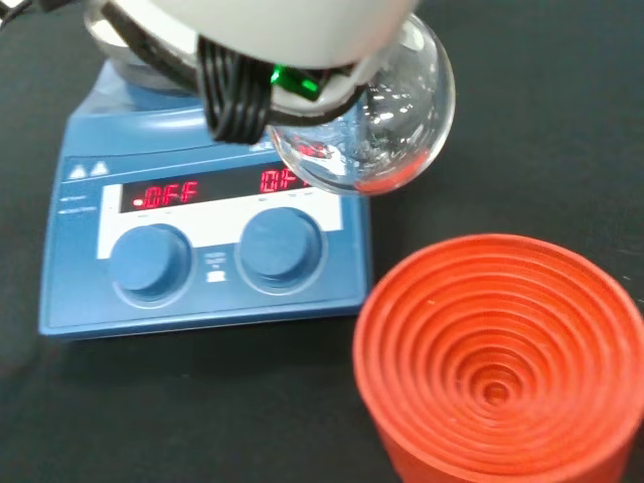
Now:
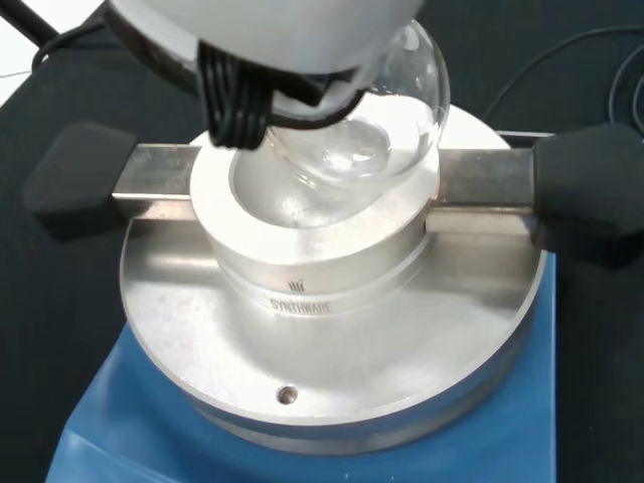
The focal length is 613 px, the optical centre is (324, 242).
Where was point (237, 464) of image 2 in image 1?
[182, 103]
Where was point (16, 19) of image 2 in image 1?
out of view
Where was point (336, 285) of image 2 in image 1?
out of view
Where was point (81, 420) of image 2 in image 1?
[83, 109]
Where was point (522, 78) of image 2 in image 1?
out of view
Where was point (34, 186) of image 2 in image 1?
out of view
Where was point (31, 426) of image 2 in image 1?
[49, 187]
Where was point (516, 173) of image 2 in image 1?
out of view
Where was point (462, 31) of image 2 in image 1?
out of view
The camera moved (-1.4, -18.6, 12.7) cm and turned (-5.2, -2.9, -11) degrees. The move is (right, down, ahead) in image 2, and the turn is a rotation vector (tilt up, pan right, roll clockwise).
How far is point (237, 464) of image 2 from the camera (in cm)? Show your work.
Match in image 1: (182, 103)
Lens distortion: small
Without the rotation = (182, 103) rotated by (5.2, 2.9, 11) degrees = (246, 23)
Disparity in y = 23 - 464 = -441 px
Pixels from centre = 23 - 242 = -219 px
Depth = (focal length * move down - pixels from centre * move ahead) / disparity = (613 * (-18.6) - (-219) * 12.7) / (-441) = (-11401.8 - (-2781.3)) / (-441) = -8620.5 / (-441) = 19.5 cm
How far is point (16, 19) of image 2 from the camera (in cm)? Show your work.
Match in image 1: out of view, so can't triangulate
Estimated depth ≈ 48.8 cm
